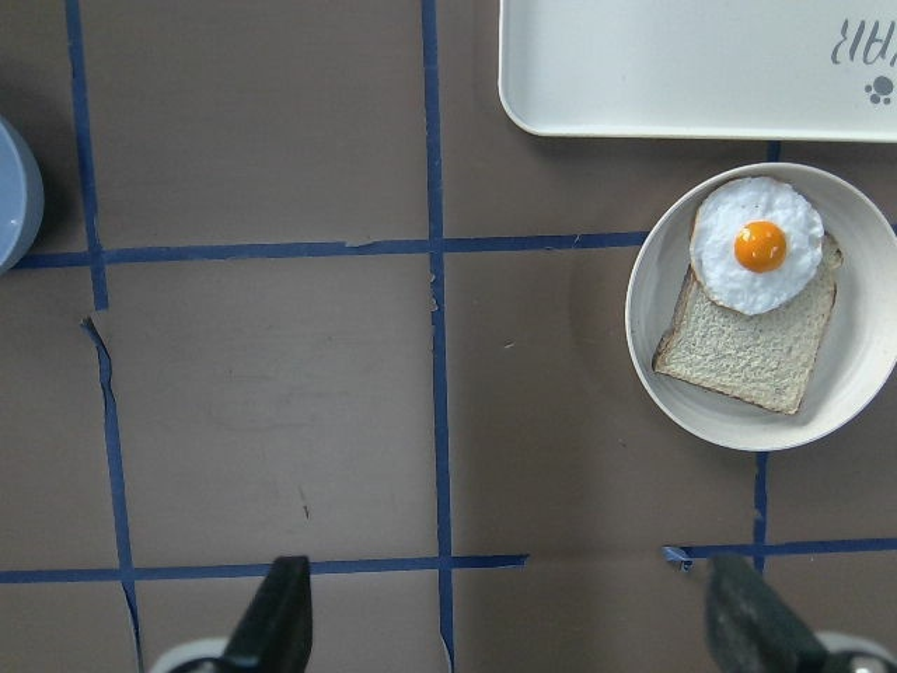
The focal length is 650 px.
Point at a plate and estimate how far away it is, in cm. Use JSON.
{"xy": [858, 351], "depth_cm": 46.9}
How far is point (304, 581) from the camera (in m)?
0.140
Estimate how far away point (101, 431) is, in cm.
47.7
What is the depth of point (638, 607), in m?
0.503
